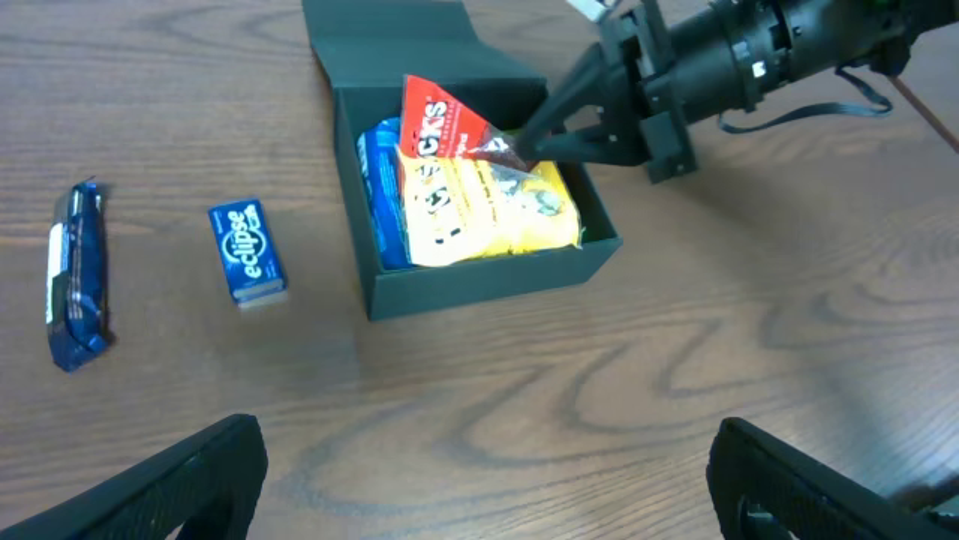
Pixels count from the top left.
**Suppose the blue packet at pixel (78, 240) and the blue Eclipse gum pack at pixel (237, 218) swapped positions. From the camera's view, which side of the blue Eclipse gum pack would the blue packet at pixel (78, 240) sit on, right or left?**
right

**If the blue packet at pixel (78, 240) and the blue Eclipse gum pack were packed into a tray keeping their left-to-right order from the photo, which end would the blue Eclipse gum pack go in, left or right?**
right

